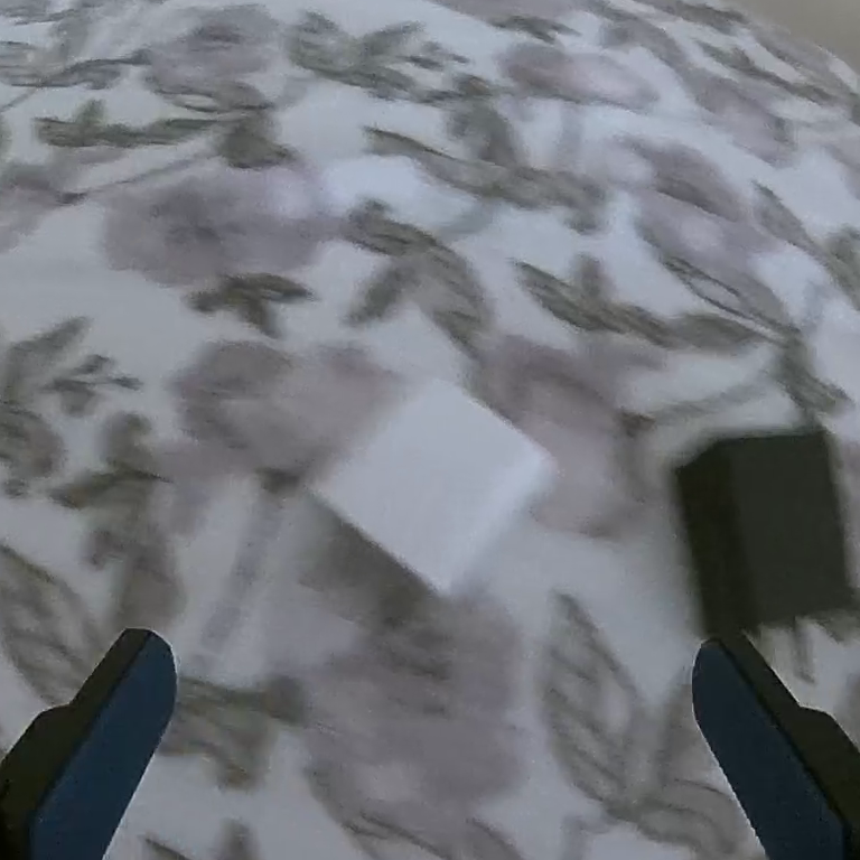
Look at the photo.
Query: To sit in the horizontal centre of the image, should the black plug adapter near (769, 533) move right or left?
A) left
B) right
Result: A
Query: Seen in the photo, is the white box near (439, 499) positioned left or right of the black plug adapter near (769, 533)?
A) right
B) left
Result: B
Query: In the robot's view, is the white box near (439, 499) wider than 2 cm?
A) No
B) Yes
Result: B
